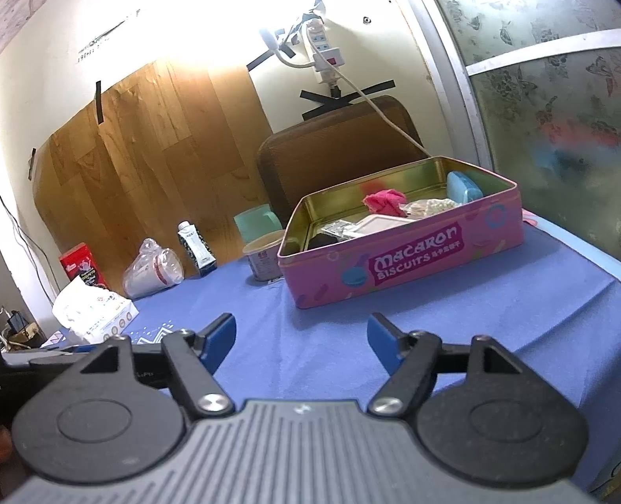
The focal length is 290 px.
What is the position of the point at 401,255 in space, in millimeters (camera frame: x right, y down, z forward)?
(95, 4, 298)

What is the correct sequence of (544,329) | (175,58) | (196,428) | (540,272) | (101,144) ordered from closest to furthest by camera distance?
(196,428)
(544,329)
(540,272)
(175,58)
(101,144)

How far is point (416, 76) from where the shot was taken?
0.575 m

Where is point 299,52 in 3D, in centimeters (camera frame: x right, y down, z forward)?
(-2.2, -44.6, 54.8)

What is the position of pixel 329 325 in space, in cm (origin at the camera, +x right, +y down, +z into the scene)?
(1.9, 7.5, 29.4)

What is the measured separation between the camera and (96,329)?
40.1 centimetres

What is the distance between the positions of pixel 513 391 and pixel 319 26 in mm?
668

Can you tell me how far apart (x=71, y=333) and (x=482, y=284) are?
0.612m

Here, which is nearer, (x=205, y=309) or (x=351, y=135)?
(x=205, y=309)

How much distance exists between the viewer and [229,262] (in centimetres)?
63.4

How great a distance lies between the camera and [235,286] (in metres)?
0.478

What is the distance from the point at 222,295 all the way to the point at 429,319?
0.333m

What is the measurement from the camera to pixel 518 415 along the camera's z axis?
1.72 inches

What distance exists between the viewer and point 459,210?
0.272m

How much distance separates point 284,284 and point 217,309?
0.365 feet

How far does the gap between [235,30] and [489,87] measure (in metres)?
0.570

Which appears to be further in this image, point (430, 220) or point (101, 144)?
point (101, 144)

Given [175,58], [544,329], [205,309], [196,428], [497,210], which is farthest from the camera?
[175,58]

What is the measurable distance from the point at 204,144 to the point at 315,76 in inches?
11.64

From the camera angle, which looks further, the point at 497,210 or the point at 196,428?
the point at 497,210

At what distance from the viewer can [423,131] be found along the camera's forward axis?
62.5cm

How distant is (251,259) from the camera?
0.453 metres

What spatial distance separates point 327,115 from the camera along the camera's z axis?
1.941 ft
